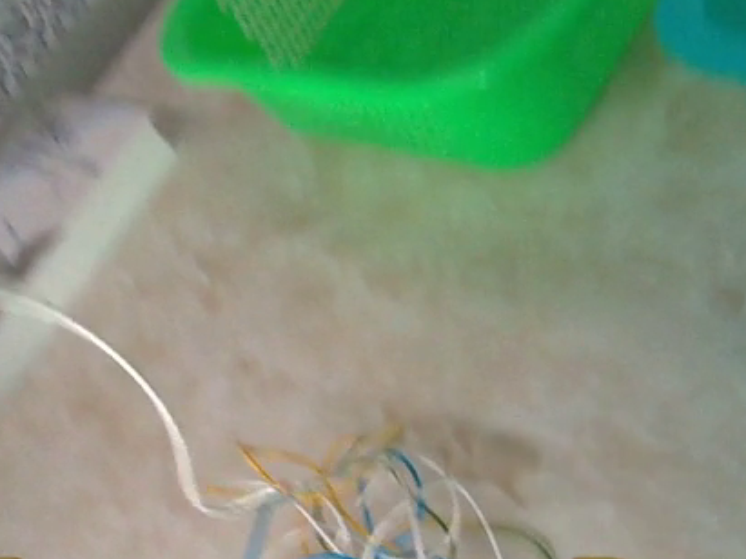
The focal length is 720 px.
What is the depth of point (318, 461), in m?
0.331
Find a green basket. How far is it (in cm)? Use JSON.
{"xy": [441, 19], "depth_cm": 43.3}
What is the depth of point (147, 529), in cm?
36.6
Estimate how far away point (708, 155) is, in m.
0.302
